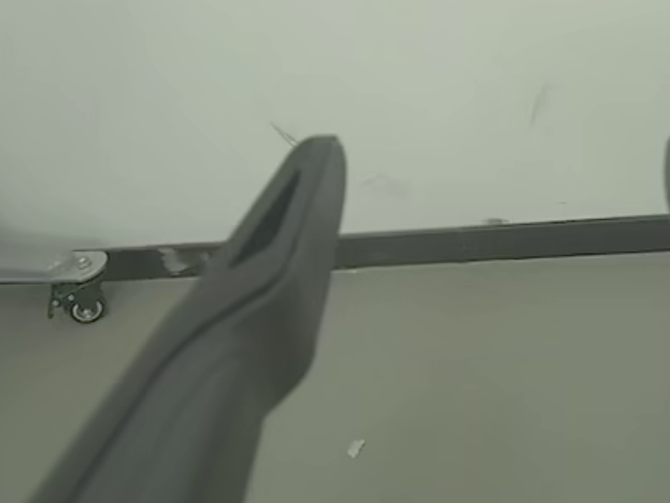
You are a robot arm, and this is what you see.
What's the distance to the surface at (94, 365) from the camera position? ~93.8 cm
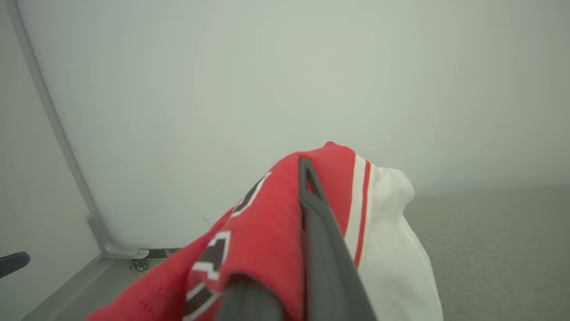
What's the distance to the surface at (273, 150) from the camera position? ~70.4 cm
